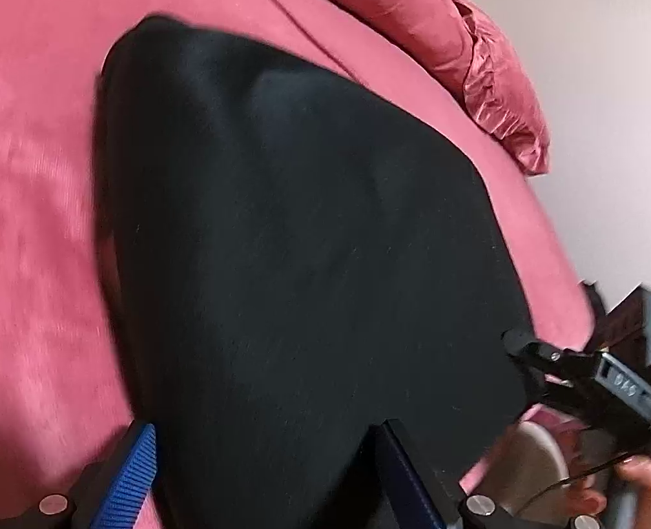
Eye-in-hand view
Q: distance between the point at (289, 281) and the point at (400, 232)? (in mm) Answer in JSON.

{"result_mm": 78}

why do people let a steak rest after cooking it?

resting helps the meat hold on to its juices when you cut it.

How far from the camera would you say the point at (289, 281) is? (in mm) Answer in JSON.

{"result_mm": 143}

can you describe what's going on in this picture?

a piece of smooth black fabric is laid out on a pink, velvety-looking bed cover, with a matching pillow-like item near a pale wall. gripper fingers, one with a blue ridged pad, reach in from the bottom, and another device with a person's hand near it is at the right.

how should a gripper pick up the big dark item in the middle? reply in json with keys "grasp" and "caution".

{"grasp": "pinch a fold or an edge of the black fabric and lift slowly", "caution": "avoid catching the pink cover underneath"}

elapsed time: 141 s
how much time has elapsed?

141 seconds have elapsed.

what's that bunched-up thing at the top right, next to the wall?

it looks like a shiny pink pillow with a gathered edge.

